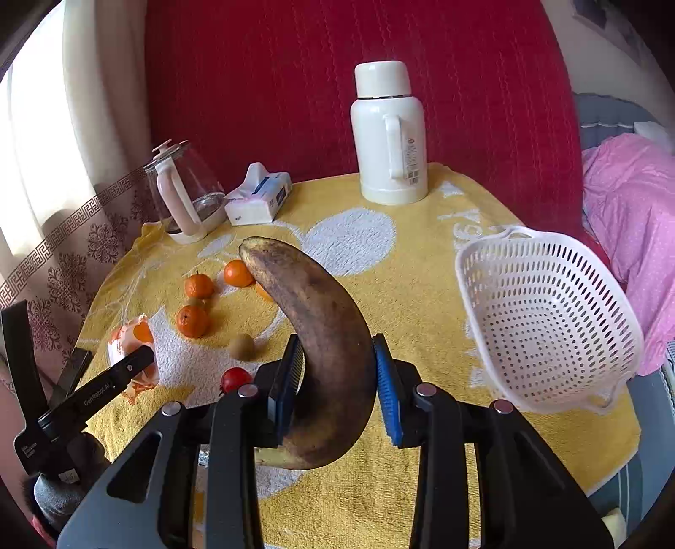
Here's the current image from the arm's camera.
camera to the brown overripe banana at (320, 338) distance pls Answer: 10.3 centimeters
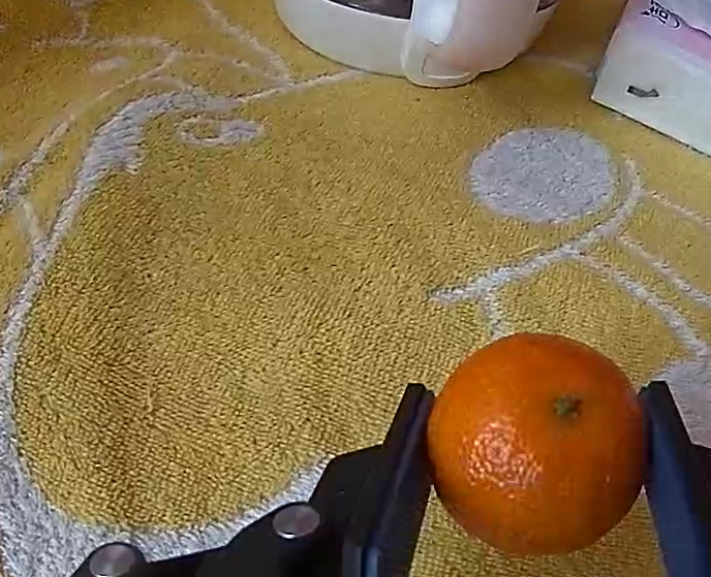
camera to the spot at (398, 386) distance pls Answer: 17.2 centimeters
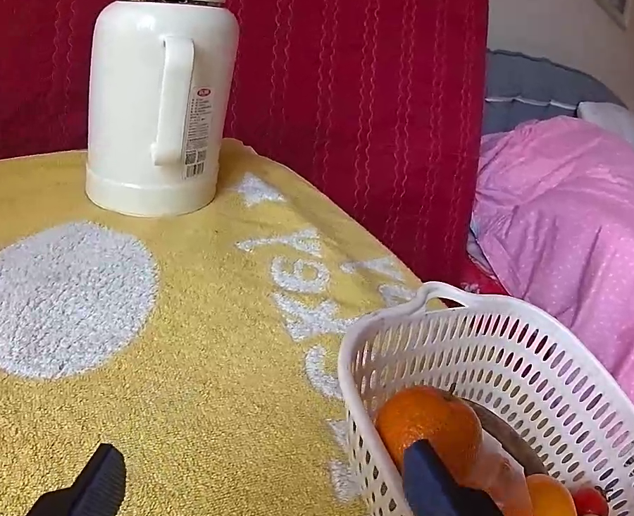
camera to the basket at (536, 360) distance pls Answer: 23.4 centimeters
